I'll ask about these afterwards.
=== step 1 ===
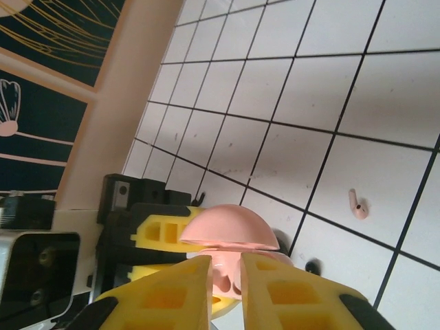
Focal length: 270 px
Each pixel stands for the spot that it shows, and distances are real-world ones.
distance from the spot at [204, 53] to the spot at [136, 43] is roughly 25.6 cm
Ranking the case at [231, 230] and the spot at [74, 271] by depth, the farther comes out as the spot at [74, 271].
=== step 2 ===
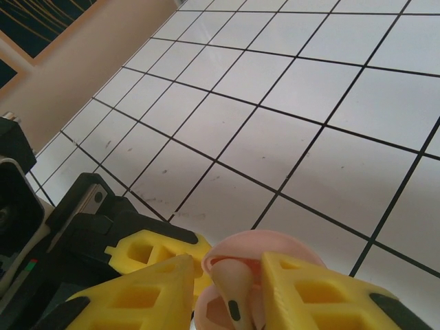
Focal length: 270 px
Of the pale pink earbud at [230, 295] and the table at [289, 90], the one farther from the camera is the table.
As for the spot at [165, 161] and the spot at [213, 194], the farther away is the spot at [165, 161].
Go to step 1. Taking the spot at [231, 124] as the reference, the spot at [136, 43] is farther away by 25.6 cm.
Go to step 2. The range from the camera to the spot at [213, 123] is 39.9 cm.
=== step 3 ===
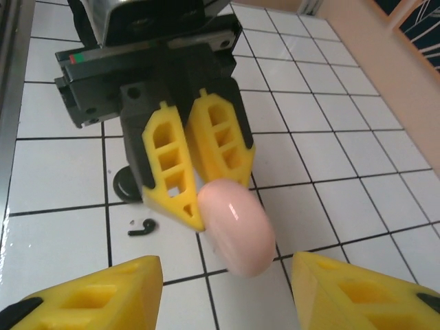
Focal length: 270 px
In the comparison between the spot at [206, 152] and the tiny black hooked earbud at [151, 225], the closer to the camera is the spot at [206, 152].
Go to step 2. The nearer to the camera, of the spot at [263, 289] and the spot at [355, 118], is the spot at [263, 289].
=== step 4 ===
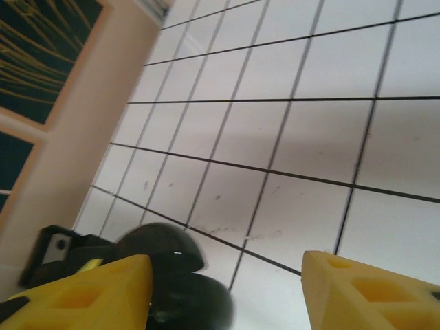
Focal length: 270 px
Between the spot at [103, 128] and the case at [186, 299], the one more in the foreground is the case at [186, 299].
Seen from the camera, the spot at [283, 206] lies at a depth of 31.1 cm.
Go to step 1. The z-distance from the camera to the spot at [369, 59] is 31.4 cm.
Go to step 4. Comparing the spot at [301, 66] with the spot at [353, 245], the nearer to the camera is the spot at [353, 245].
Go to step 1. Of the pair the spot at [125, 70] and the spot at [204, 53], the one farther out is the spot at [125, 70].
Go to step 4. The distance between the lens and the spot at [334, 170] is 29.0 cm.
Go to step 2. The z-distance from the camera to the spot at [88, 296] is 6.5 cm.
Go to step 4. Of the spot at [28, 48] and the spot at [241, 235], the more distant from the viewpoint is the spot at [28, 48].
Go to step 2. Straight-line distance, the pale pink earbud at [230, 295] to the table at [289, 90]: 33.2 cm.
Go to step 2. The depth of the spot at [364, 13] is 39.0 cm.
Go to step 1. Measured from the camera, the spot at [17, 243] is 12.0 cm away.
